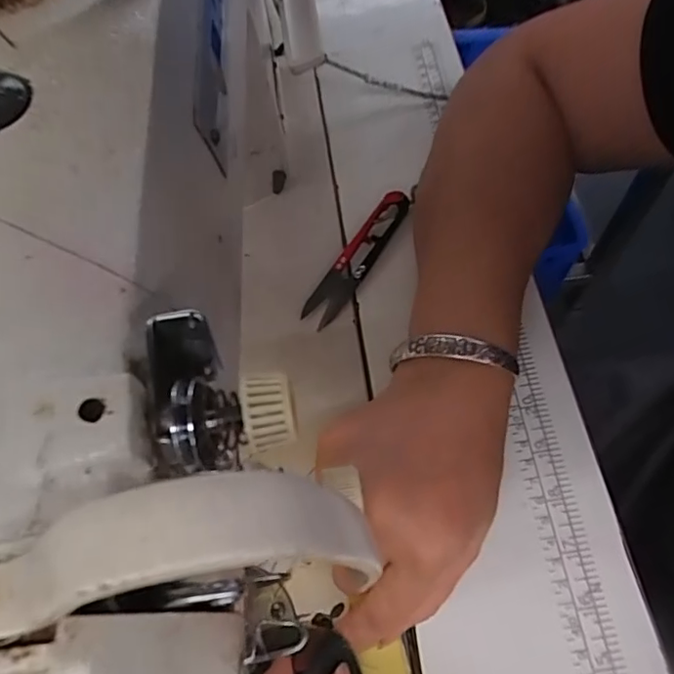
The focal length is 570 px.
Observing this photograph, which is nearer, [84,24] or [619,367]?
[84,24]

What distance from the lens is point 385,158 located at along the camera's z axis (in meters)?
0.407

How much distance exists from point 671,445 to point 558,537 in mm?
204

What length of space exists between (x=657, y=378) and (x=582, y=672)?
290 millimetres

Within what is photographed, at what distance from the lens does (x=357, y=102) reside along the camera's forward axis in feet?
1.413

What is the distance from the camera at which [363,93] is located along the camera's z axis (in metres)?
0.429

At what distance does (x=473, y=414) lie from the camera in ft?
0.832

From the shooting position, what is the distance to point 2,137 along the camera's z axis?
121 millimetres

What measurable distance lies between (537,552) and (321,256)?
0.213 metres

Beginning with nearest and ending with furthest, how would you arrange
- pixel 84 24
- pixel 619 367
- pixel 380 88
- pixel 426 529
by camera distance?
pixel 84 24 → pixel 426 529 → pixel 380 88 → pixel 619 367

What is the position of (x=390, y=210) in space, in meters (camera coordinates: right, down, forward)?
(0.035, -0.083, 0.377)

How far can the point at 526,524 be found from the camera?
0.292 m

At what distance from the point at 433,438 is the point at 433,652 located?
0.110m

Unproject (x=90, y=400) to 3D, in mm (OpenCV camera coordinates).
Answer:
(-41, 11, 95)

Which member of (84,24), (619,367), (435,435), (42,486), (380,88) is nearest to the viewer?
(42,486)

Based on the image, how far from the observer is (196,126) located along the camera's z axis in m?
0.158

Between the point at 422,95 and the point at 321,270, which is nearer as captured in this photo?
the point at 321,270

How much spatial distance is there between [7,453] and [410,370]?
0.208 metres

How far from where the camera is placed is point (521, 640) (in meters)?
0.272

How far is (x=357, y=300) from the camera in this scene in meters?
0.357

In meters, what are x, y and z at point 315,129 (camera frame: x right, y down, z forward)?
(-0.016, -0.157, 0.435)

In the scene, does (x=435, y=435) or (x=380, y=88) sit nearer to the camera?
(x=435, y=435)

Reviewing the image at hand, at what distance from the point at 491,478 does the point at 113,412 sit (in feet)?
0.631
